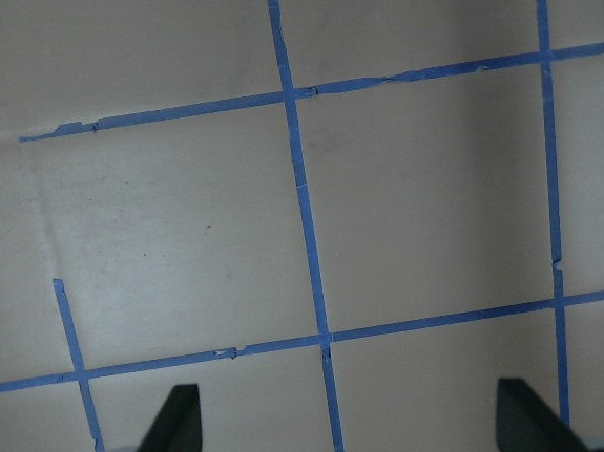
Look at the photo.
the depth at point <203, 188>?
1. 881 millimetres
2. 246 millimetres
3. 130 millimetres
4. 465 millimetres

4

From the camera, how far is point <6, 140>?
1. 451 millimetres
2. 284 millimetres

1

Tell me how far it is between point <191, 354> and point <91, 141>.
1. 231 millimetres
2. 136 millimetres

1

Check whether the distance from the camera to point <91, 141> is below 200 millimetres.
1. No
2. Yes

1

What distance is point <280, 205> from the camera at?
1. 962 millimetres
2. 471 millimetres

2

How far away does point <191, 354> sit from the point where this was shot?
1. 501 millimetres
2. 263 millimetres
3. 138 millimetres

1

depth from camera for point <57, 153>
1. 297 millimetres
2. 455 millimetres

2

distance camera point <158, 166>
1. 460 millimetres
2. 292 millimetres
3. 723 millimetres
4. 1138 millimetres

1

